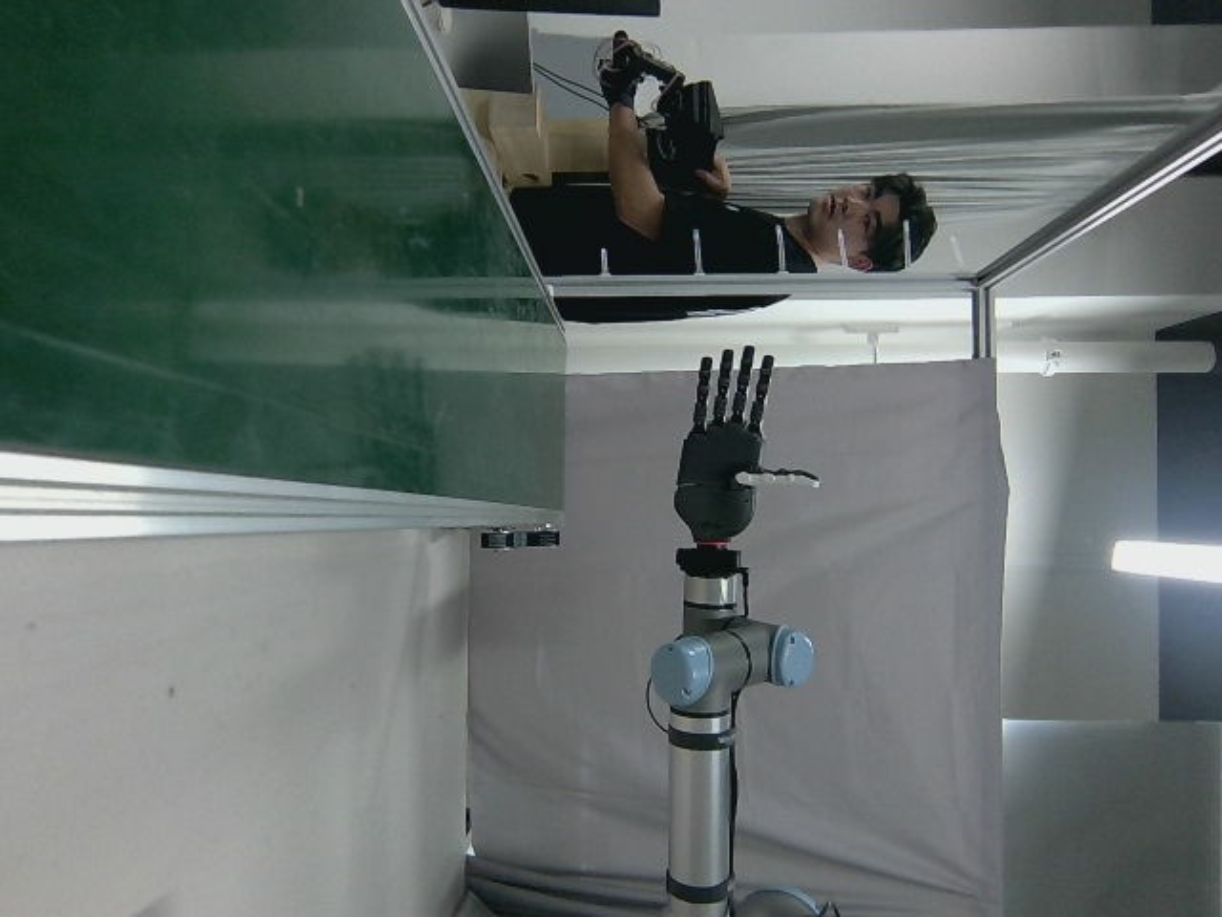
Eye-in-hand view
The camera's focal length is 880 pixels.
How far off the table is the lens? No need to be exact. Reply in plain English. The camera is 0.13 meters above the table.
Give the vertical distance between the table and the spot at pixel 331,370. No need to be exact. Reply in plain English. The spot at pixel 331,370 is 0.00 meters above the table.
